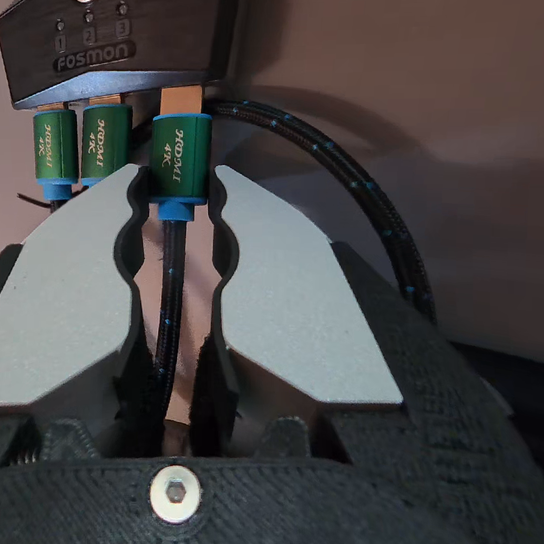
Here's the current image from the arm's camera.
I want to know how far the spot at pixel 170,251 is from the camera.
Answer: 127 millimeters from the camera.
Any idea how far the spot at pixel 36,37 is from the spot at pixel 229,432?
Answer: Just about 146 millimeters.
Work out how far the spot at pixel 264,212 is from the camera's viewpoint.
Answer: The spot at pixel 264,212 sits about 104 millimeters away.
